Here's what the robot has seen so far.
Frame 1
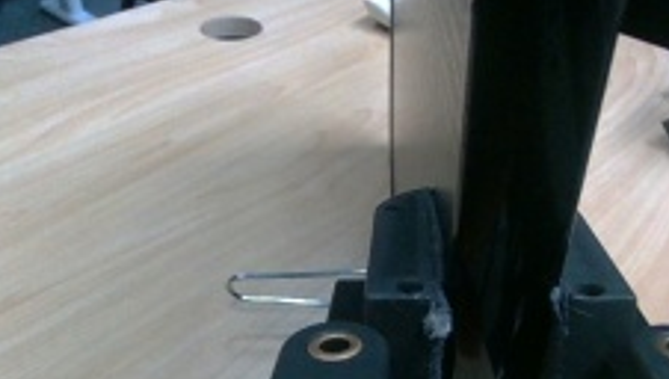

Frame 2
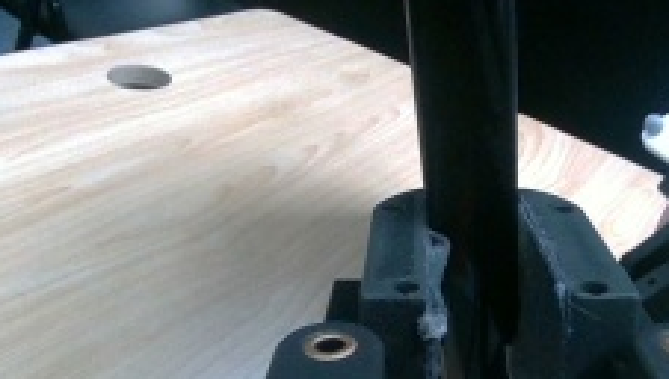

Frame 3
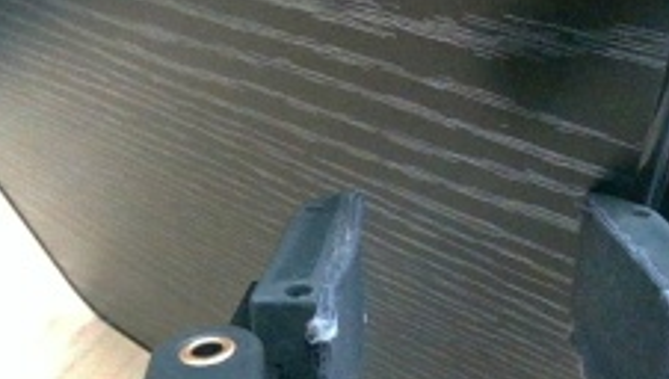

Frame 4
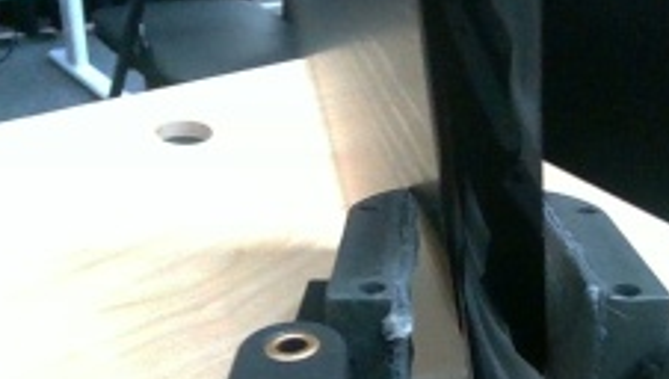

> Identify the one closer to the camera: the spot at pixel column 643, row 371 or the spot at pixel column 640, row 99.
That would be the spot at pixel column 643, row 371.
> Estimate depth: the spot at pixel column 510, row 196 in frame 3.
Roughly 0.121 m from the viewpoint.
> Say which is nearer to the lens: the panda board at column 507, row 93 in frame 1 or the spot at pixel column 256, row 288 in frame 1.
The panda board at column 507, row 93 in frame 1, I think.
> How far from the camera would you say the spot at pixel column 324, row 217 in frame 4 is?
The camera is 0.485 m from the spot at pixel column 324, row 217 in frame 4.
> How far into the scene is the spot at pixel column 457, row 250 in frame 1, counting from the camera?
The depth is 0.079 m.
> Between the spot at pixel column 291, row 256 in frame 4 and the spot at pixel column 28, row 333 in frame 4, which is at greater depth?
That's the spot at pixel column 291, row 256 in frame 4.
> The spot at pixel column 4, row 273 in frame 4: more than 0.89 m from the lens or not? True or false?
False.
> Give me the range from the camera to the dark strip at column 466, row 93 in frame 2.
Approximately 0.082 m.
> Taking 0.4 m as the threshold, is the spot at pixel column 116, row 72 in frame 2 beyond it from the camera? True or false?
True.
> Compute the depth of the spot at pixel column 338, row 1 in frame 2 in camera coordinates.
Roughly 1.258 m from the viewpoint.
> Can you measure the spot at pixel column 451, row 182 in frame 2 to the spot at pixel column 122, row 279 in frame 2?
It comes to 0.290 m.
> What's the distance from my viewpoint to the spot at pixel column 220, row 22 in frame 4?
1.258 m from the camera.
